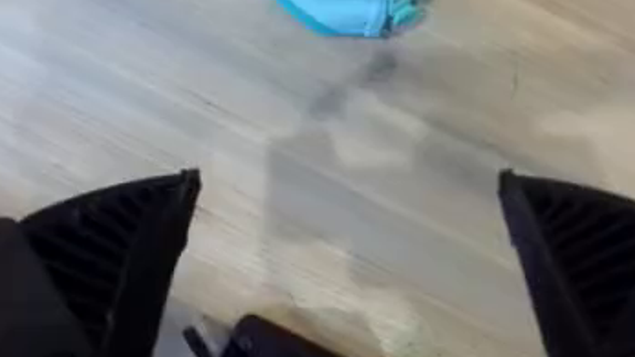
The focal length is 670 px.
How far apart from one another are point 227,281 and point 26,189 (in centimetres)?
13.7

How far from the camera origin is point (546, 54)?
1.255 feet

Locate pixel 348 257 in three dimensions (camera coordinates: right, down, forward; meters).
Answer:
(0.019, 0.048, 0.416)

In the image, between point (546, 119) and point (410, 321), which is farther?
point (410, 321)

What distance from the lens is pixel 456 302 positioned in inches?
16.42

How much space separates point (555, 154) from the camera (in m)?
0.39

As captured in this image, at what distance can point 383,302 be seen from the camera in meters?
0.42

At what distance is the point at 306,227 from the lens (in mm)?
414

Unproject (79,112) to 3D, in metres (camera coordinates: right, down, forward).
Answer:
(-0.144, -0.040, 0.410)

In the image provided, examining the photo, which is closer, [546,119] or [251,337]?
[546,119]

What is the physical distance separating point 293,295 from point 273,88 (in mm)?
129

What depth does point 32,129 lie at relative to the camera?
1.360 feet

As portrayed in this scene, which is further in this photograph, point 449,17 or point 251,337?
point 251,337

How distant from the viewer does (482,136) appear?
0.40 meters

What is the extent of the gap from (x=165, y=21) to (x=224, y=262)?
0.497ft

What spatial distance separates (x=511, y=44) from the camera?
1.256 ft

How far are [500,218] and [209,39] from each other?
205mm

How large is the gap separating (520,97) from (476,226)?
0.08 metres

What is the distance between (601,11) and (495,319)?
19.6 cm

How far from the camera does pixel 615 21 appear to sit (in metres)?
0.38

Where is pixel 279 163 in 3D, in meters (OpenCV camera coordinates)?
(-0.023, -0.009, 0.408)
